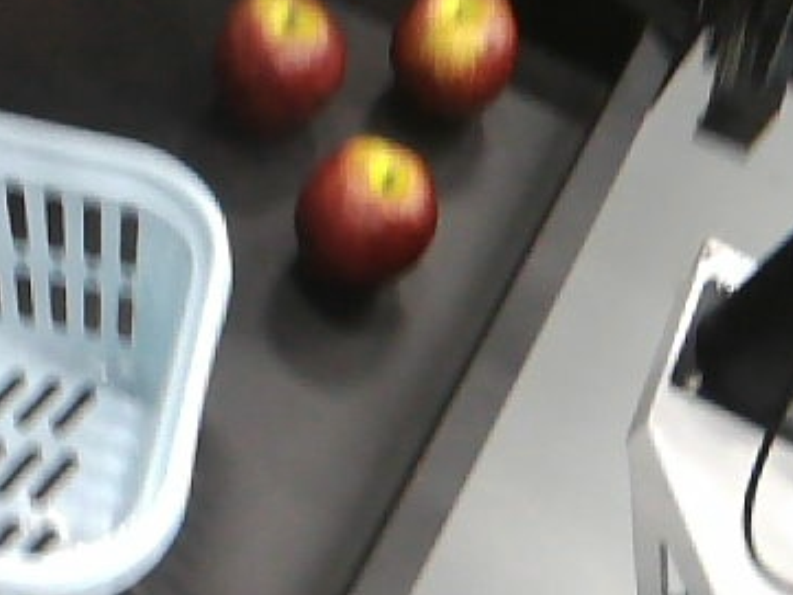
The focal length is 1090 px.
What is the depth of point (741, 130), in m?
0.37
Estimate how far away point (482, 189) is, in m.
0.68
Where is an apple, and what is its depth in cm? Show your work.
Location: (455, 47)
Edge pixels: (394, 33), (515, 57)
Span in pixels = √((515 − 394)² + (57 − 33)²) = 123 px
True span ≈ 7.3 cm
Depth = focal length × true span / span in pixels = 1090 × 7.3 / 123 = 64.7 cm
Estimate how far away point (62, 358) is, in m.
0.56
